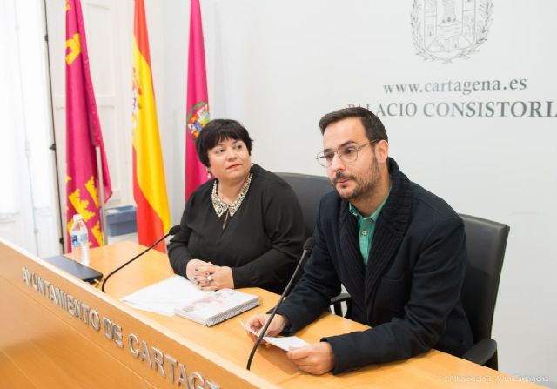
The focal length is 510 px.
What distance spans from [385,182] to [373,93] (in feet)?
4.43

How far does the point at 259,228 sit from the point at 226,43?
6.38 ft

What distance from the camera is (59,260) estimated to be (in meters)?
2.11

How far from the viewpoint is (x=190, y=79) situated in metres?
3.43

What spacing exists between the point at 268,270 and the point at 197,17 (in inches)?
81.8

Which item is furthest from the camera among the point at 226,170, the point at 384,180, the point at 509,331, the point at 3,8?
the point at 3,8

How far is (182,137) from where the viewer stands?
13.4 feet

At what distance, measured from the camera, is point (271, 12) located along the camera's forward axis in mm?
3223

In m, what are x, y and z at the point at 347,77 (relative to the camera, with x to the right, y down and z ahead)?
(0.39, -0.66, 2.84)

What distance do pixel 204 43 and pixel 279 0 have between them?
2.53ft

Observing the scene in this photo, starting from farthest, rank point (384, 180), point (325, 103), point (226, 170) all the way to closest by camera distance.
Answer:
point (325, 103) → point (226, 170) → point (384, 180)

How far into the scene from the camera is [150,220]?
3541 millimetres

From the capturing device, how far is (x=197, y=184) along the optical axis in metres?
3.60

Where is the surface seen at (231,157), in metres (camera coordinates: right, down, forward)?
(-0.19, -0.15, 2.05)

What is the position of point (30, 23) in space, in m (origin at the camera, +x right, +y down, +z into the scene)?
(-1.77, -1.22, 3.63)

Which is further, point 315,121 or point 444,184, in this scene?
point 315,121

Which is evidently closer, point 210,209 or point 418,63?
point 210,209

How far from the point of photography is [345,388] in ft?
3.82

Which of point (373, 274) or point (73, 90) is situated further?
point (73, 90)

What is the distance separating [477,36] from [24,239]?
3380 millimetres

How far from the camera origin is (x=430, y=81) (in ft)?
8.11

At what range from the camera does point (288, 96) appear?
3.21 metres

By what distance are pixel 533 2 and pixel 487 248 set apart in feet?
3.93
